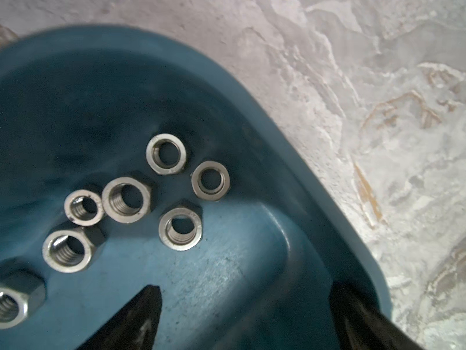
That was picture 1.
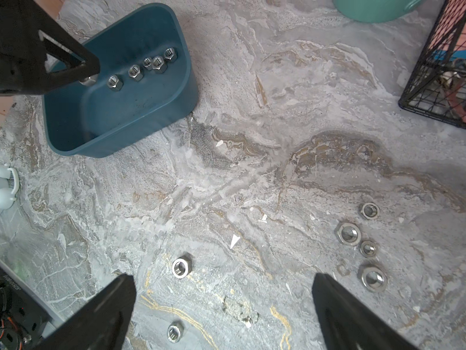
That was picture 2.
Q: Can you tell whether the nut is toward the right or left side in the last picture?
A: Left
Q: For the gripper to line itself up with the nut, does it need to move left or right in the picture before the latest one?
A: Left
